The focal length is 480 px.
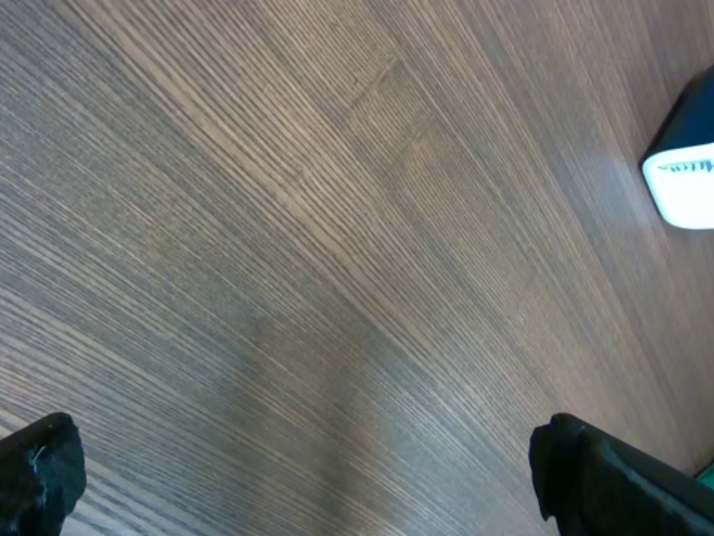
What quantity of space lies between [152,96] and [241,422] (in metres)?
0.144

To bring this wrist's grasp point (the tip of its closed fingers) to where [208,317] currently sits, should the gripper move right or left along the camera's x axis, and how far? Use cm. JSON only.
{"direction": "left", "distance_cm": 5.4}

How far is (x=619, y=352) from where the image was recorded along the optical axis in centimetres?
40.8

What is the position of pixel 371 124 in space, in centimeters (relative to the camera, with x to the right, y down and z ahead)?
(0.6, -6.9, 23.3)

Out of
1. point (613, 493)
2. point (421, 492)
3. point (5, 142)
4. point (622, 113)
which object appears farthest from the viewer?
point (622, 113)

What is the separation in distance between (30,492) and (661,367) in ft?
1.662

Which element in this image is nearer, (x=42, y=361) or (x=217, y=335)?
(x=42, y=361)

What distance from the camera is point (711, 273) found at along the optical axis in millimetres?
485

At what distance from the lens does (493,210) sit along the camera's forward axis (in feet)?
0.960

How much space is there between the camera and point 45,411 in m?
0.168

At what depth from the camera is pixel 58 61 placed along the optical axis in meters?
0.154

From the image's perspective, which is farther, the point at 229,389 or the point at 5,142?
the point at 229,389

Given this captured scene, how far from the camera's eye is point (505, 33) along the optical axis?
27.4 centimetres

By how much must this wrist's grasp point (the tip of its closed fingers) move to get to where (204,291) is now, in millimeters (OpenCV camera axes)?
(-55, -24, 102)

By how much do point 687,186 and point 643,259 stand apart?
2.56 inches

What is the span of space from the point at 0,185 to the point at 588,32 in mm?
335

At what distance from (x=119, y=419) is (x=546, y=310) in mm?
274

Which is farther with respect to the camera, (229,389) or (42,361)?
(229,389)

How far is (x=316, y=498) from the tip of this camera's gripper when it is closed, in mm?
178

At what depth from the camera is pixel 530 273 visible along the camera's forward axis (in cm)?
32.4

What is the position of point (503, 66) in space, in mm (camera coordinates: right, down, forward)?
(81, -113, 278)

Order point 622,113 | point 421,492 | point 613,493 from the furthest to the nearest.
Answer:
point 622,113 > point 421,492 > point 613,493

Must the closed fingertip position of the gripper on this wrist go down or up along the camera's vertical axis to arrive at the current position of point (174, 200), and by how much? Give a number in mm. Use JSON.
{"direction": "up", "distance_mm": 61}

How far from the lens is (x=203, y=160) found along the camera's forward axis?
18.8cm

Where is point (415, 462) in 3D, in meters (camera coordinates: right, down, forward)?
(0.034, 0.115, 0.290)

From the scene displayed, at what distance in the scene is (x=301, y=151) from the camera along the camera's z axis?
8.39 inches

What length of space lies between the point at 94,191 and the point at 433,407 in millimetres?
217
